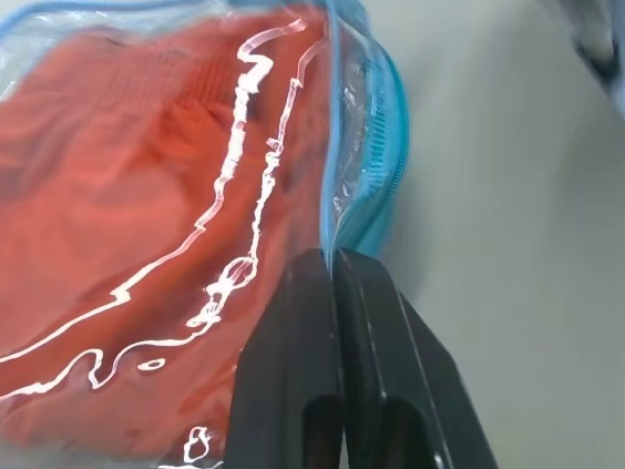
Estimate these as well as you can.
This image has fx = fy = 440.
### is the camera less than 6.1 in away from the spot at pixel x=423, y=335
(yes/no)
Yes

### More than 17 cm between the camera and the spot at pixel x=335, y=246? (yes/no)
No

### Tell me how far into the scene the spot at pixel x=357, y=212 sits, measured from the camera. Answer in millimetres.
100 mm

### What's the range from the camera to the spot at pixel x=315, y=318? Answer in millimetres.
67 mm

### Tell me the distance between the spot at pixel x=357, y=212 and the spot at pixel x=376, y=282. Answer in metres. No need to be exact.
0.03 m

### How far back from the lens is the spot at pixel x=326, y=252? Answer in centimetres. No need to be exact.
9 cm

